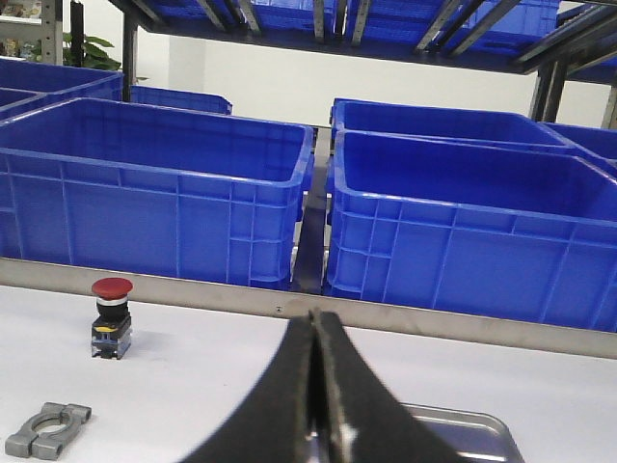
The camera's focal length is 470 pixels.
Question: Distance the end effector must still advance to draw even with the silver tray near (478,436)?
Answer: Approx. 237 mm

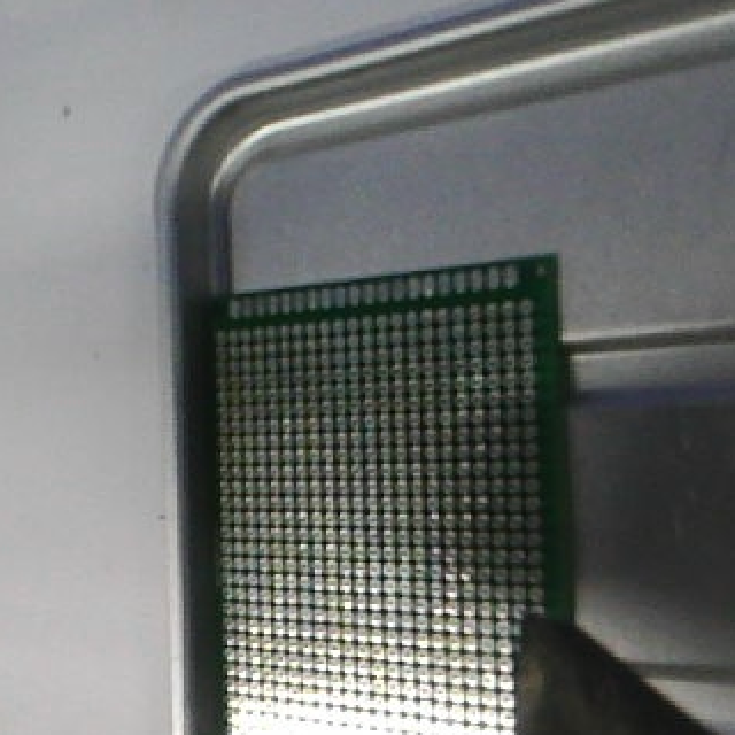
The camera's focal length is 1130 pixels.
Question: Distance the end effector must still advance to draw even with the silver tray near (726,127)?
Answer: Approx. 53 mm

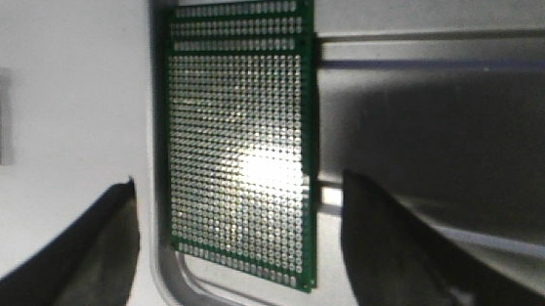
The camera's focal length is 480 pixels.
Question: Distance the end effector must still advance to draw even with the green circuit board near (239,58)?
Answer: Approx. 56 mm

